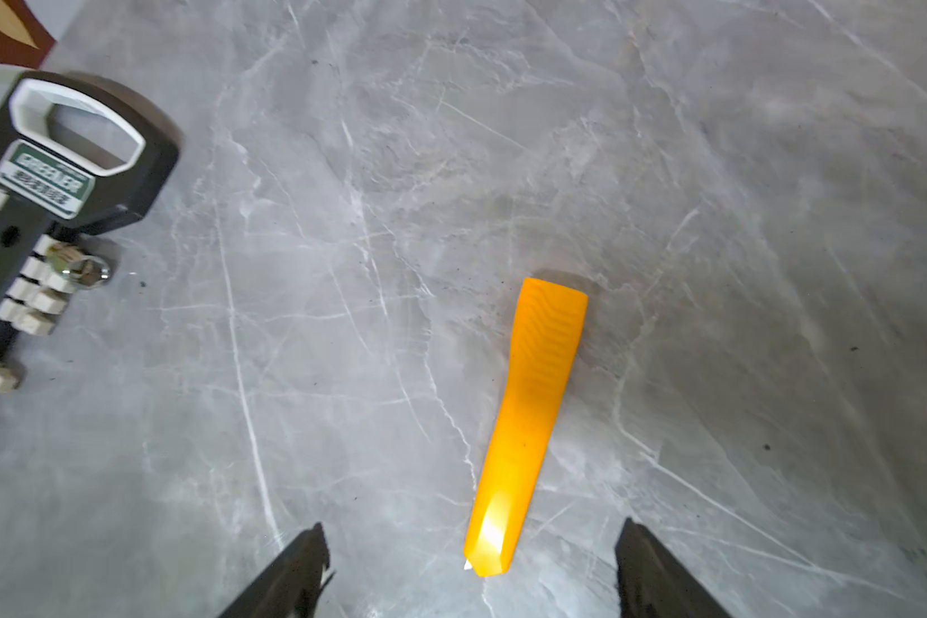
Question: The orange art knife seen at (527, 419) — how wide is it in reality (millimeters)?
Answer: The orange art knife seen at (527, 419): about 27 mm.

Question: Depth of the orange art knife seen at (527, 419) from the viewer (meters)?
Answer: 0.186 m from the camera.

